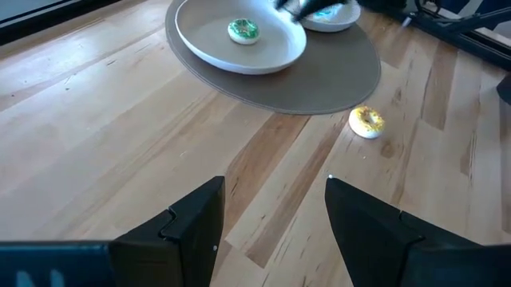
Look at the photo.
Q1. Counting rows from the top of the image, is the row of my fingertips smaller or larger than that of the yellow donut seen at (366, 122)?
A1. larger

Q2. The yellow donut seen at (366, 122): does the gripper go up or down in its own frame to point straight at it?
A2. down

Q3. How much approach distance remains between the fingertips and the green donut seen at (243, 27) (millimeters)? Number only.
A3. 344

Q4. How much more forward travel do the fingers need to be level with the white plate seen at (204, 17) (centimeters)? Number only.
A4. 36.4

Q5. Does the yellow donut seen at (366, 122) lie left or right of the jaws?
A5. right

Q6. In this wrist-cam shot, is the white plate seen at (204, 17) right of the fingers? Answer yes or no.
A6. no

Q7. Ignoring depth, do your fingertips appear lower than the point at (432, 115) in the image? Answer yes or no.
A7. yes

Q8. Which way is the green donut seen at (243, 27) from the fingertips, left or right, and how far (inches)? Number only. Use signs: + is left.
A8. 1.3

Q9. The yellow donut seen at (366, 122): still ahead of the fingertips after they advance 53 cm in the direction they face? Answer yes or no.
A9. no

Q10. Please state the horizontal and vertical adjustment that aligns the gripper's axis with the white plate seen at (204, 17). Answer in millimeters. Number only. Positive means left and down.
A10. 96, -109

